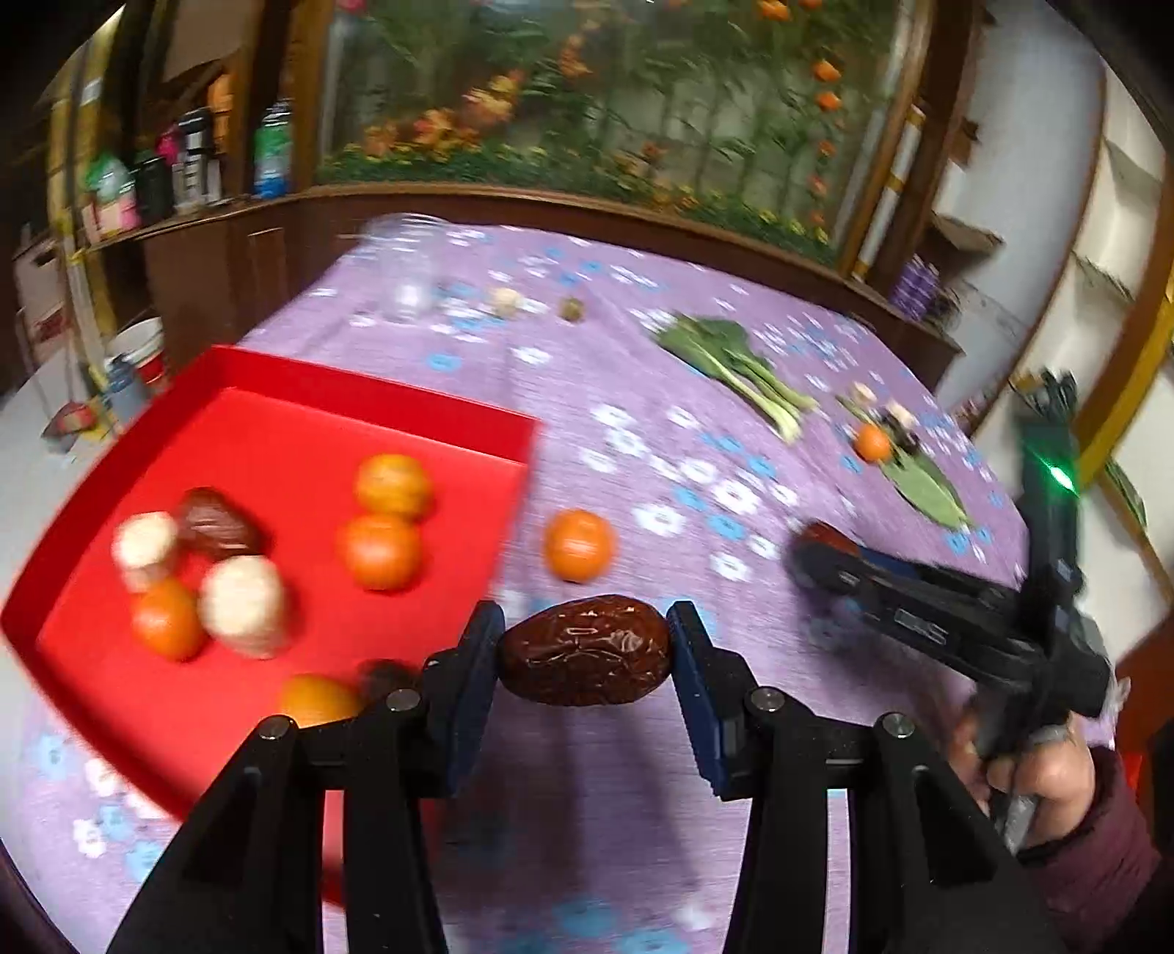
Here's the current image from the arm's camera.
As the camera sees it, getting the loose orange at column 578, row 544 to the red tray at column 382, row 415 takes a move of 11.6 cm left, 6.8 cm up and 4.5 cm forward.
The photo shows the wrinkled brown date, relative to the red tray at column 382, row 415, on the right.
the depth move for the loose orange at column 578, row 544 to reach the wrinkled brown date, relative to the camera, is closer
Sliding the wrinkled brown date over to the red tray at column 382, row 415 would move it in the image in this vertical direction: up.
